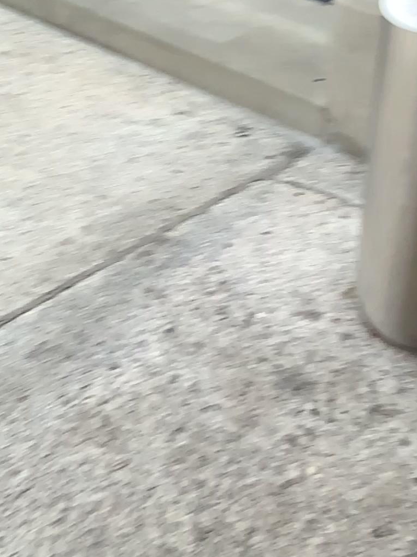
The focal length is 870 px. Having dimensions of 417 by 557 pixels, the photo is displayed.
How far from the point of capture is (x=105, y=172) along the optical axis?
9.02 ft

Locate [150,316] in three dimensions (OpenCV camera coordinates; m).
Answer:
(-0.14, 0.09, 2.18)

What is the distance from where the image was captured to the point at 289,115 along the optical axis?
291cm

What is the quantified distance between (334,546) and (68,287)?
1.00 metres

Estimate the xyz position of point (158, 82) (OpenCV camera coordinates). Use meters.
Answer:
(-0.19, -0.74, 3.27)

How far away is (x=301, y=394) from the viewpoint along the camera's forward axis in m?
1.96

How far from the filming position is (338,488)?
175cm

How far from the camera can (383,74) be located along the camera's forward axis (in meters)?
1.90

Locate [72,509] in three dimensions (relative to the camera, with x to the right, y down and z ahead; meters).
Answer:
(-0.27, 0.45, 1.73)

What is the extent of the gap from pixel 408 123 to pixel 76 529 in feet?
3.33

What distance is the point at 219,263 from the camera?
2.35 metres

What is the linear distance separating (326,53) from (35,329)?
4.62 ft

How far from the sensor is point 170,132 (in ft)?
9.69

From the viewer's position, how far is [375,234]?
200 centimetres

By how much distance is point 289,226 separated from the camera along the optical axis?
2.48 m
